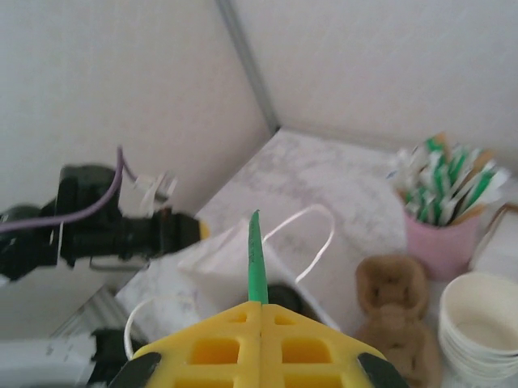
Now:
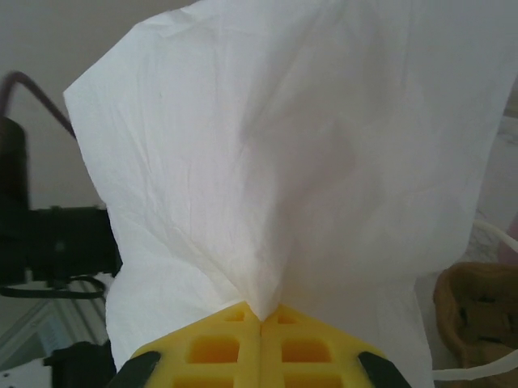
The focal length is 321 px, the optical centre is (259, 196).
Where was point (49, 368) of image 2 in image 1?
[94, 338]
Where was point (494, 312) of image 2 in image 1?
[396, 289]
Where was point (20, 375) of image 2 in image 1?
[73, 344]
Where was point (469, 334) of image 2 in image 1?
[378, 304]
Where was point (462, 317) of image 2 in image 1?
[374, 293]
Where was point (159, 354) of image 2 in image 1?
on the gripper
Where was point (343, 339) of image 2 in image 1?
on the gripper
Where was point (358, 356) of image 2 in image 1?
on the gripper
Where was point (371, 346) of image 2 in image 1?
on the gripper
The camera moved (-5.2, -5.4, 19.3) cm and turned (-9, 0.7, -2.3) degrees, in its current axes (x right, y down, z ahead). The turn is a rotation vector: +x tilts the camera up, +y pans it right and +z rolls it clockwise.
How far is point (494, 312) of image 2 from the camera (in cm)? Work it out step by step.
In image 1: (396, 289)
Lens distortion: small
Corrected for the turn = (396, 289) rotated by (9, -0.7, 2.3) degrees = (384, 241)
Parallax in x = 384 − 494 = -110 px
Pixels from centre = 384 − 259 = 125 px
Depth = (focal length × move right − pixels from centre × move ahead) / parallax = (321 × (-5.2) − 125 × 19.3) / (-110) = (-1669.2 − 2412.5) / (-110) = -4081.7 / (-110) = 37.1 cm
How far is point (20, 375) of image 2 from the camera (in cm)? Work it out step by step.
In image 1: (73, 344)
Lens distortion: small
Corrected for the turn = (73, 344) rotated by (9, -0.7, 2.3) degrees = (74, 280)
Parallax in y = 280 − 375 = -95 px
Pixels from centre = 280 − 196 = 84 px
Depth = (focal length × move down − pixels from centre × move ahead) / parallax = (321 × (-5.4) − 84 × 19.3) / (-95) = (-1733.4 − 1621.2) / (-95) = -3354.6 / (-95) = 35.3 cm
